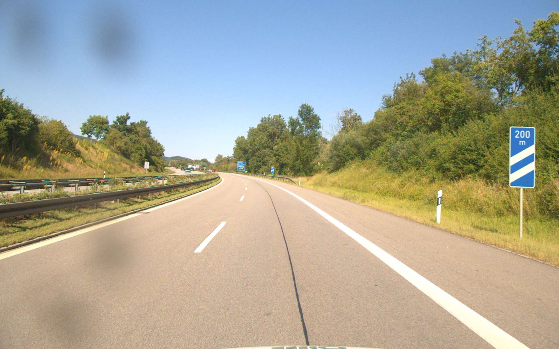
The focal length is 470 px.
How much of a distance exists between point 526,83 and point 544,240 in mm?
19413

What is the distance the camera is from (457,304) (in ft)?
18.1

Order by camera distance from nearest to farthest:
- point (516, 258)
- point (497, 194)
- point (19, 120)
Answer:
point (516, 258), point (497, 194), point (19, 120)

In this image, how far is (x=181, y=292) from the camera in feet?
19.9

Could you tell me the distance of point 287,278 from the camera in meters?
6.84

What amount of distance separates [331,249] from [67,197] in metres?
9.16

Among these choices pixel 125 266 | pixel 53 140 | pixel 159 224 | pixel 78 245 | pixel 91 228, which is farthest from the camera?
pixel 53 140

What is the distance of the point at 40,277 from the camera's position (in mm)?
7009

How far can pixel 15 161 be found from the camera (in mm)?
46763

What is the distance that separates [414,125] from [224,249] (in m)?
35.0

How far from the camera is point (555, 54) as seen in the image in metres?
26.6

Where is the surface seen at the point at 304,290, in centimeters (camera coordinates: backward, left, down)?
(-619, -27, 149)

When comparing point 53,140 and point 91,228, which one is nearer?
point 91,228

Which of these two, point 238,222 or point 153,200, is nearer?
point 238,222

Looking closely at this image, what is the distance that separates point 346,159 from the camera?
6332cm

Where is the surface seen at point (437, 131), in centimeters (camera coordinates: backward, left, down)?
(-3802, -1243, -312)

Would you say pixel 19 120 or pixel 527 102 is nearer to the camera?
pixel 527 102

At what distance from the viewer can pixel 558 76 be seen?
79.1 feet

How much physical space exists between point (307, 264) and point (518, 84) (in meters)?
25.6

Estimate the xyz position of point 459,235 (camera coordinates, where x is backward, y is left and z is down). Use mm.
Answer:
(-11701, -4362, 1517)

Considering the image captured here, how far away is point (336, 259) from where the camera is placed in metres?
8.49

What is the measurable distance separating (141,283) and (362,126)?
55.4 m

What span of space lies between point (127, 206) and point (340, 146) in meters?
46.6
